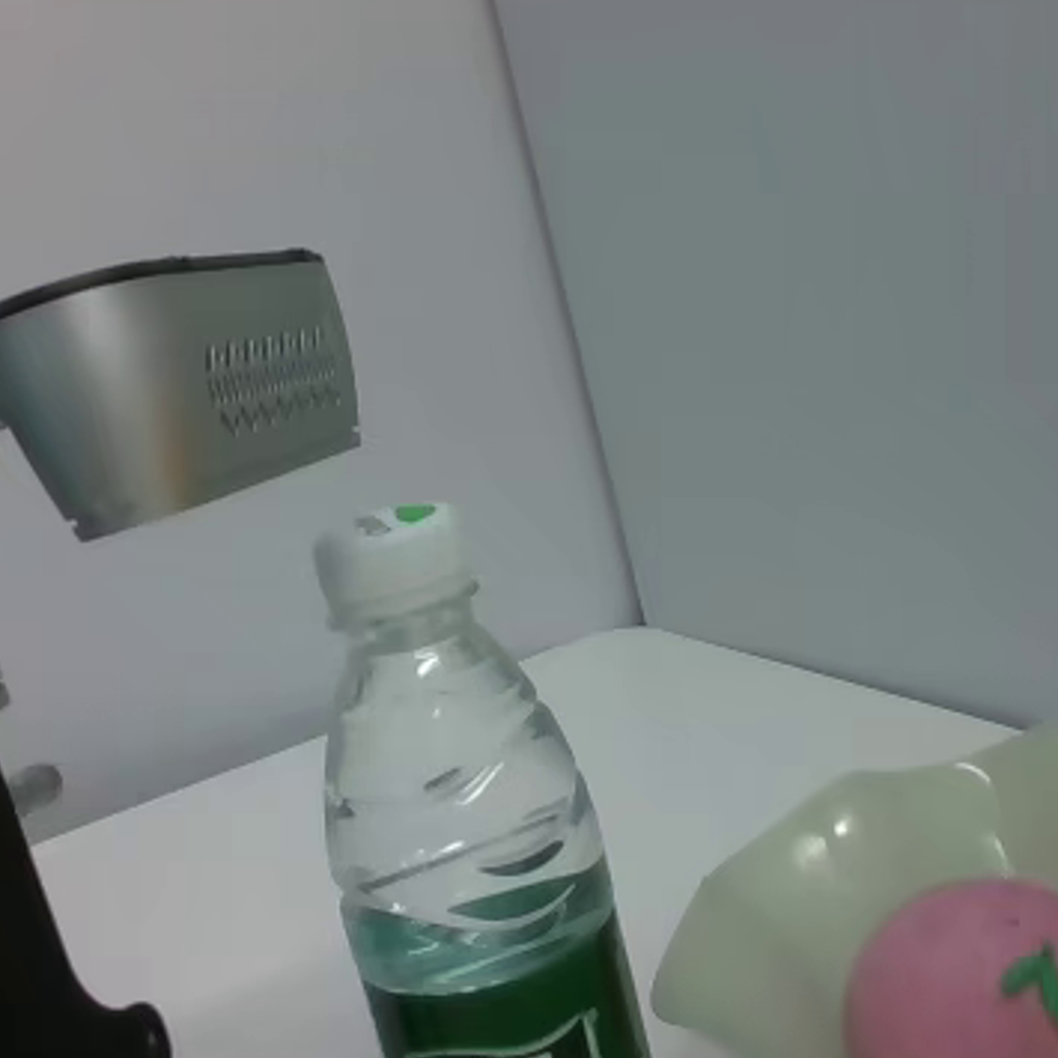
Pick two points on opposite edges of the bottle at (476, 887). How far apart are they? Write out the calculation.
Real size ~ 5.9 cm
Edge pixels: (341, 918), (605, 858)
Size in the image = sqrt((605 - 341)**2 + (918 - 858)**2) = 271 px
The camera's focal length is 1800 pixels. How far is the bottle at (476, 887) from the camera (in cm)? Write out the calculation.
Depth = focal length * real size / size in the image = 1800 * 5.9 / 271 = 39.2 cm
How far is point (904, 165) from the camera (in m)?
0.633
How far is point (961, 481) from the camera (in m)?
0.657
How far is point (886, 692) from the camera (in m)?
0.734
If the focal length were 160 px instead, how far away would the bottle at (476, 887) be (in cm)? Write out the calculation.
Depth = focal length * real size / size in the image = 160 * 5.9 / 271 = 3.5 cm
